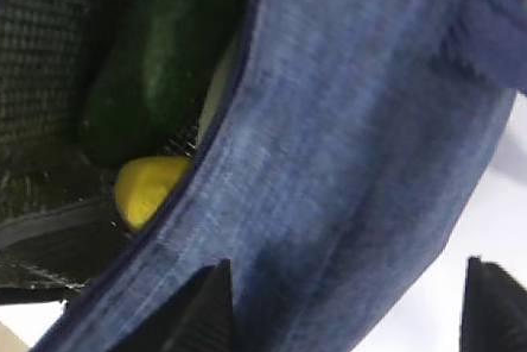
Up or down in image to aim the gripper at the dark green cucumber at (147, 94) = up
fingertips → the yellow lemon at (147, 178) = 12.0 cm
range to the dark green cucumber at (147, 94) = 20.1 cm
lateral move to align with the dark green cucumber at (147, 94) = 6.6 cm to the left
